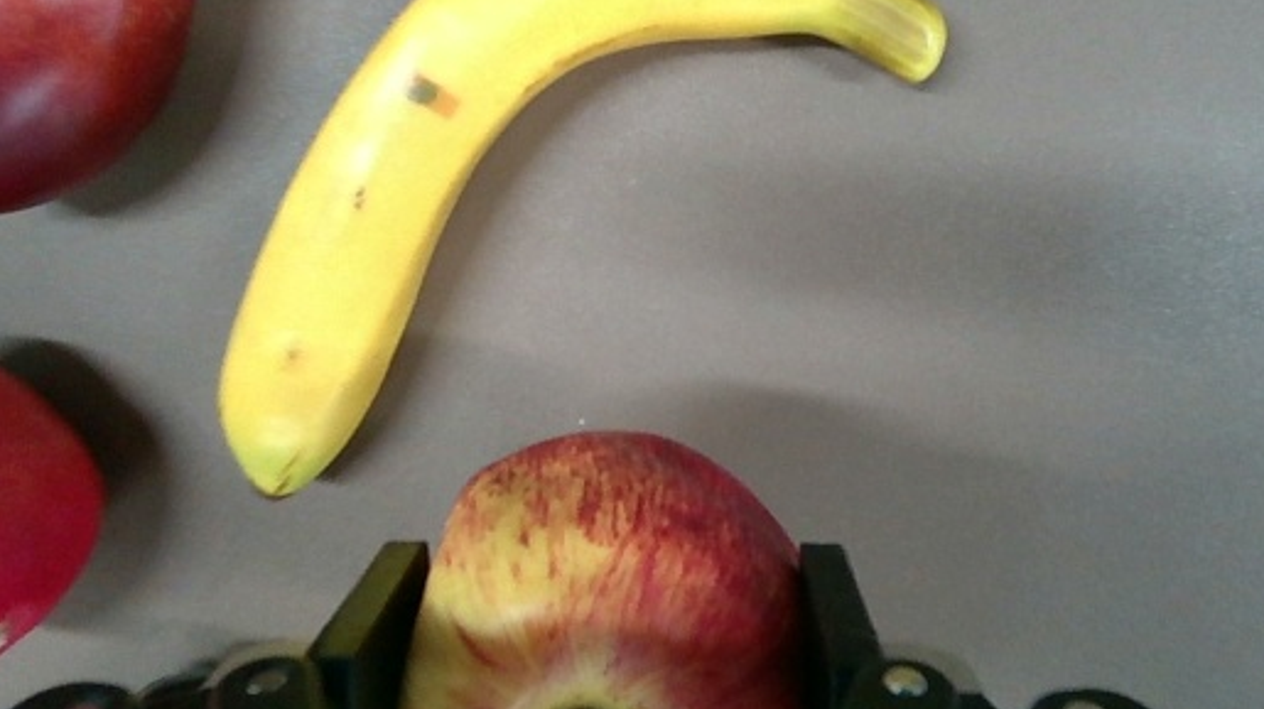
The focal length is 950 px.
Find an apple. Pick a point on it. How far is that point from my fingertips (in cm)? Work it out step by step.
Where the fingertips would meet: pixel (611, 620), depth: about 16.4 cm
Apple: pixel (600, 690), depth: about 12.5 cm
Ahead = object depth - fingertip depth = 12.5 - 16.4 = -3.9 cm
Right of the fingertips: about 0.1 cm
Down from the fingertips: about -0.6 cm
Total distance = sqrt(ahead^2 + right^2 + down^2) = sqrt((-3.9)^2 + 0.1^2 + (-0.6)^2) = 3.9 cm
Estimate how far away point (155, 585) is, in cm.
25.4
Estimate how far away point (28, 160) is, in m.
0.202
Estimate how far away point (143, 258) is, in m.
0.246
